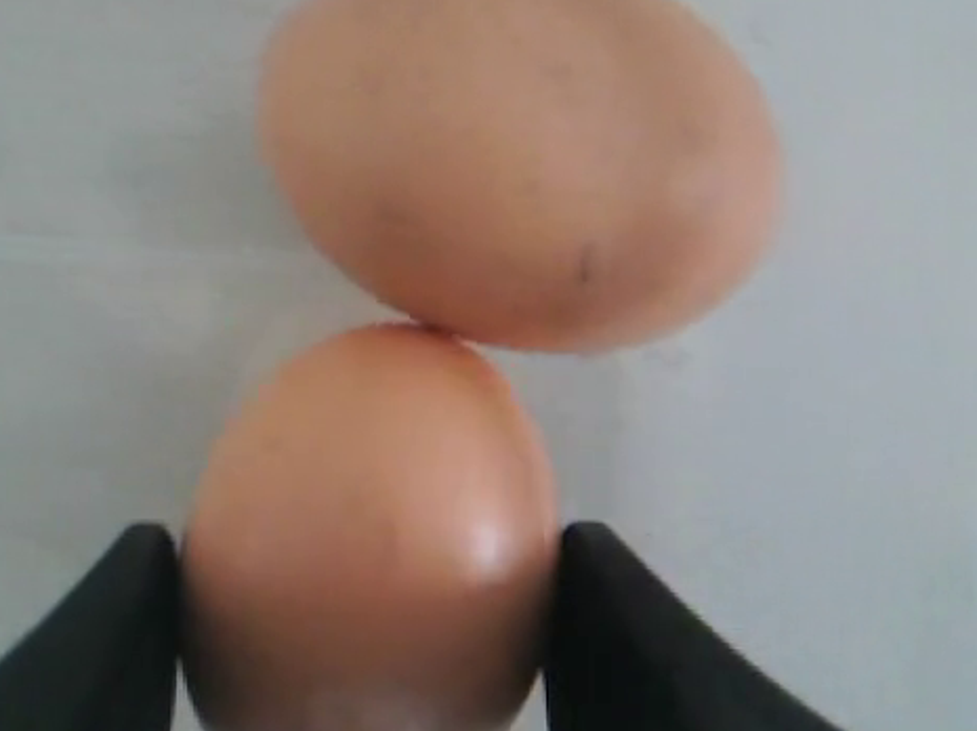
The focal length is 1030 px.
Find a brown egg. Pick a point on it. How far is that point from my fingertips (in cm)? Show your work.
Where the fingertips would meet: at (367, 601), depth ≈ 12.0 cm
Brown egg: at (372, 536), depth ≈ 10.3 cm
Forward = object depth − fingertip depth = 10.3 − 12.0 = -1.7 cm
Right of the fingertips ≈ 0.1 cm
Down from the fingertips ≈ -1.1 cm
Distance = √(forward² + right² + down²) = √((-1.7)² + 0.1² + (-1.1)²) = 2.0 cm
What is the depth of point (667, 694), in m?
0.083
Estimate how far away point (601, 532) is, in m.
0.116
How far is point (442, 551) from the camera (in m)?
0.103
